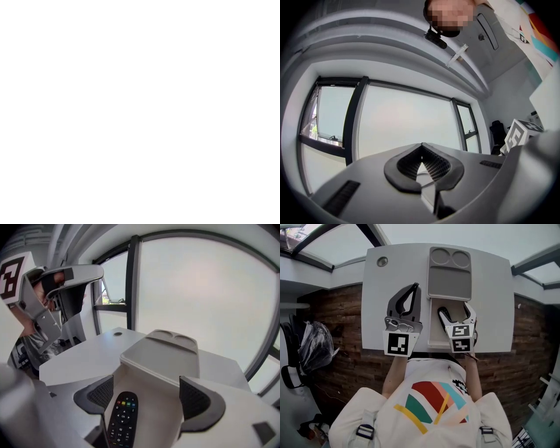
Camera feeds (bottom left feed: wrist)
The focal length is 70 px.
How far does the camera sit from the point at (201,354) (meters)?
0.293

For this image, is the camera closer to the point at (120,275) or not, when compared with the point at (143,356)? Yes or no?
No.

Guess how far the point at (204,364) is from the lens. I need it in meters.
0.233

